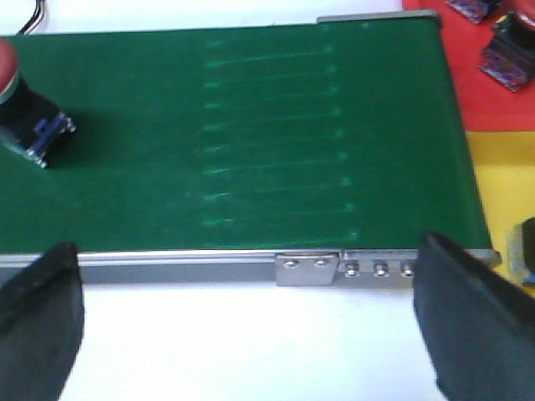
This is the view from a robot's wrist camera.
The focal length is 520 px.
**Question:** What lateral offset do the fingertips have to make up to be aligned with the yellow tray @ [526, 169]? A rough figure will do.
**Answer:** right by 18 centimeters

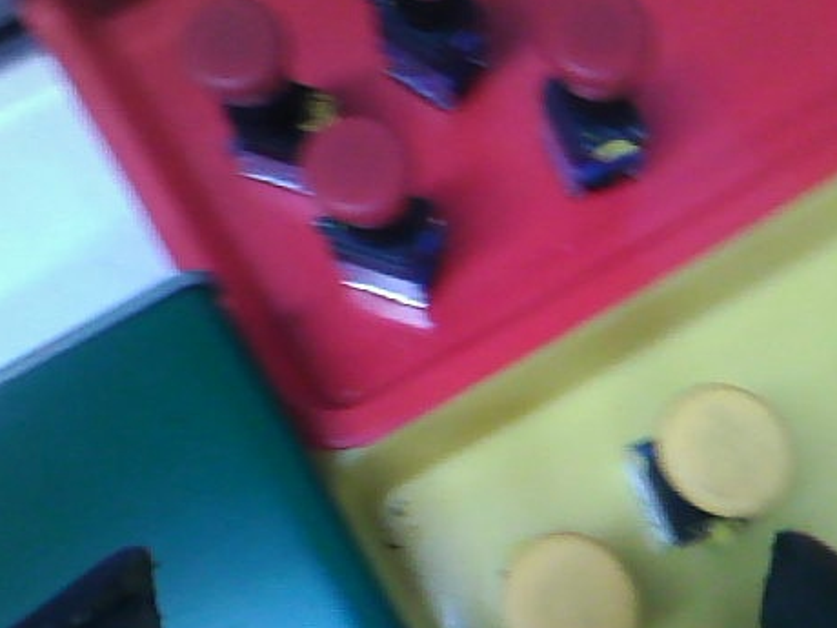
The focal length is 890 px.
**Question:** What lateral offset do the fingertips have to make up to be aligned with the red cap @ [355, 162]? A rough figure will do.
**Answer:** left by 4 centimeters

